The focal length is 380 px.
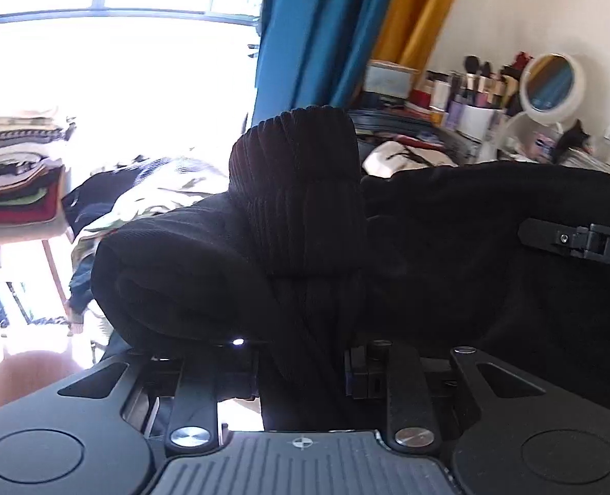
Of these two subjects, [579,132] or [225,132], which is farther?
[225,132]

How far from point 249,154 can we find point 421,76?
1.134 meters

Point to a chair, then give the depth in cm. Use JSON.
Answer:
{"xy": [2, 231], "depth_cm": 84.6}

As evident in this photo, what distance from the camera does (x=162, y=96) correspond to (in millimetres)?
2100

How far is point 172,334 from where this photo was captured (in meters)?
0.093

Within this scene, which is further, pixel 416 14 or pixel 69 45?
pixel 69 45

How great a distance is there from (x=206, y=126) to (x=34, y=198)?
5.149 feet

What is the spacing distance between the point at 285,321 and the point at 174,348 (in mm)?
30

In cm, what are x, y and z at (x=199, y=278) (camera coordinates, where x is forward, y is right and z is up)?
(9.2, -2.6, -0.8)

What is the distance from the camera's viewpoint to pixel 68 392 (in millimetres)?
69

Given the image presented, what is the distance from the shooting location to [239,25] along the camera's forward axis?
2.020 meters

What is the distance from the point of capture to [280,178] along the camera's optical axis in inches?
3.97

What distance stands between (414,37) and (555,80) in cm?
41.8

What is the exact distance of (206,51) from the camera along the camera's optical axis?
2042 mm

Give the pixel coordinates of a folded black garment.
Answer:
[454,255]

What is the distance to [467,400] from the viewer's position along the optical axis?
0.075 m

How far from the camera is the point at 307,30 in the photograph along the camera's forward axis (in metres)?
0.823

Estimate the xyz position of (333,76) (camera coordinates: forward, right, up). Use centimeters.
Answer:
(91.5, 7.4, 43.4)

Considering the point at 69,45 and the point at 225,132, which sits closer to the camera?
the point at 69,45
